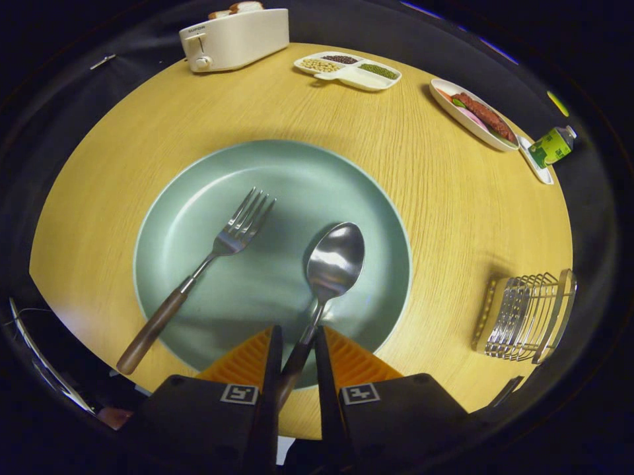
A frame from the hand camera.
Give me the depth of the fork at pixel (204, 267). Measure in inches.
Approximately 5.7 inches
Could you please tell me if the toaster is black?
No, it's white.
Tell me the distance between the fork at pixel (204, 267) and the spot at pixel (251, 367). Measure in inches.
Approximately 3.7 inches
What's the z-distance of the steel spoon at pixel (334, 259) from the camera? Measure in inches.
Approximately 6.1 inches
Work out how far the pale green plate at pixel (191, 198) is from the camera's viewpoint. Measure in inches.
Approximately 6.1 inches
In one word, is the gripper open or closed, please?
Closed
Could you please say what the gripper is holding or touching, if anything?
A spoon's handle.
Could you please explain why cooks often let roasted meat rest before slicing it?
Resting helps the meat keep more of its juices when it is cut.
